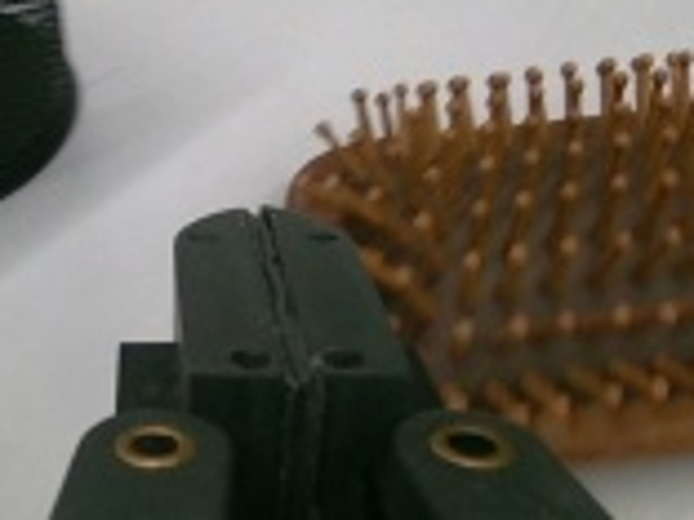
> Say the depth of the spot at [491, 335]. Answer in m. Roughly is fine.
Around 0.17 m.
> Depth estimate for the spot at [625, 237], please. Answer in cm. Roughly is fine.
Around 18 cm.
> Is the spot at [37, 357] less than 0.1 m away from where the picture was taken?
No.
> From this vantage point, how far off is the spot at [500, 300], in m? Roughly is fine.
Around 0.18 m.
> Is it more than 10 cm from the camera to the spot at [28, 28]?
Yes.
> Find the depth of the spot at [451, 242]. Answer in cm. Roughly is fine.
Around 18 cm.
